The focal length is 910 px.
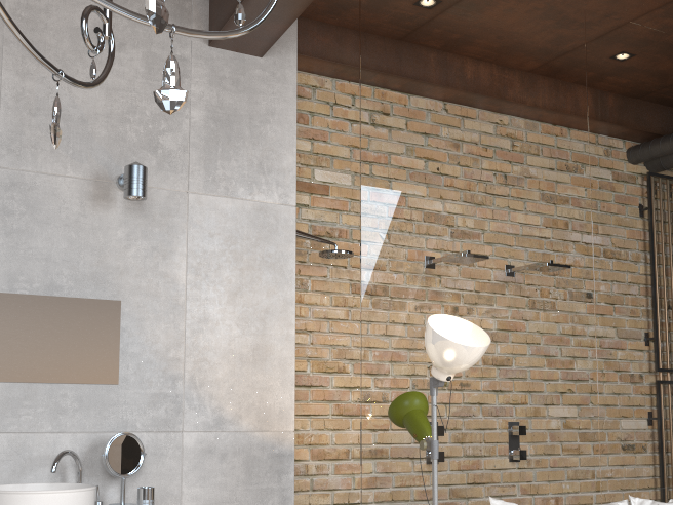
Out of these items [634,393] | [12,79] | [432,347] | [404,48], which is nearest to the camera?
[432,347]

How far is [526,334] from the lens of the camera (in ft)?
14.5

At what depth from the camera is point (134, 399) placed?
4.06 meters

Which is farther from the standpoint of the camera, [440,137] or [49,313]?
[440,137]

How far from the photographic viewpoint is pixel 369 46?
4238 millimetres

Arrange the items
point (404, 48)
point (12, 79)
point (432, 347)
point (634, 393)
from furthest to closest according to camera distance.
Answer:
point (634, 393), point (404, 48), point (12, 79), point (432, 347)

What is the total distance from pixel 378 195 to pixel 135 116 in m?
1.20

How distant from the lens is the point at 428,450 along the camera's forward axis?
144 inches

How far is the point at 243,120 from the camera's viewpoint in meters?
4.57

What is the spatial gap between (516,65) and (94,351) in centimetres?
251

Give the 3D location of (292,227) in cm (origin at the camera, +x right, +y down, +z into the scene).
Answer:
(-22, -13, 461)

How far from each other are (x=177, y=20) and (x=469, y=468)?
2548 mm

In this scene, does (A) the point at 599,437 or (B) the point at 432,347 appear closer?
(B) the point at 432,347

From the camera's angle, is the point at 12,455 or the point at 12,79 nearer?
the point at 12,455

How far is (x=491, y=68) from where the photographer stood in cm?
459

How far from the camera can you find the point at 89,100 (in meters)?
4.19

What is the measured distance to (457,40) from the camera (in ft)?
14.8

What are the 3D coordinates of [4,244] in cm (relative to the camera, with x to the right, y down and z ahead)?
(-142, -3, 390)

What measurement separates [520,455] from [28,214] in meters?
2.51

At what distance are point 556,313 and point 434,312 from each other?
749 mm

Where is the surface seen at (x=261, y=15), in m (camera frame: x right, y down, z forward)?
(-0.16, -0.52, 2.02)

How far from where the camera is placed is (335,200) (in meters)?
5.26

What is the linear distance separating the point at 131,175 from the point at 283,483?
1.63 meters
